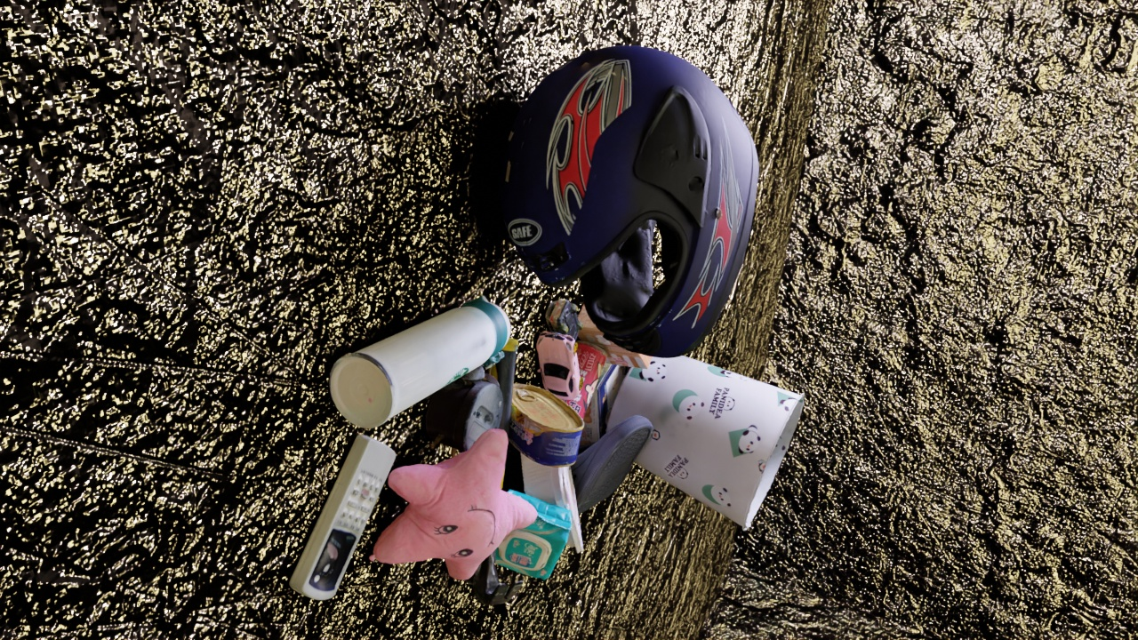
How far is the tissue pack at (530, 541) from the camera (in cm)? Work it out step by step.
Opposite edges: (543, 500), (520, 573)
Physical size ≈ 9.8 cm
Size in the image = sqrt((543 - 520)^2 + (573 - 500)^2) = 77 px
Focal length ≈ 820 px
Depth = focal length * physical size / size in the image = 820 * 9.8 / 77 = 104.4 cm
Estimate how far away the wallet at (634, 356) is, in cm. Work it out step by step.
Opposite edges: (640, 290), (642, 369)
Physical size ≈ 12.8 cm
Size in the image = sqrt((642 - 640)^2 + (369 - 290)^2) = 79 px
Depth = focal length * physical size / size in the image = 820 * 12.8 / 79 = 132.9 cm
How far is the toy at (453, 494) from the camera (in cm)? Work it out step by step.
Opposite edges: (371, 561), (523, 498)
Physical size ≈ 17.2 cm
Size in the image = sqrt((523 - 371)^2 + (561 - 498)^2) = 165 px
Depth = focal length * physical size / size in the image = 820 * 17.2 / 165 = 85.5 cm
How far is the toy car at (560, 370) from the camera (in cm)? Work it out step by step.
Opposite edges: (553, 331), (562, 400)
Physical size ≈ 9.4 cm
Size in the image = sqrt((562 - 553)^2 + (400 - 331)^2) = 70 px
Depth = focal length * physical size / size in the image = 820 * 9.4 / 70 = 110.1 cm
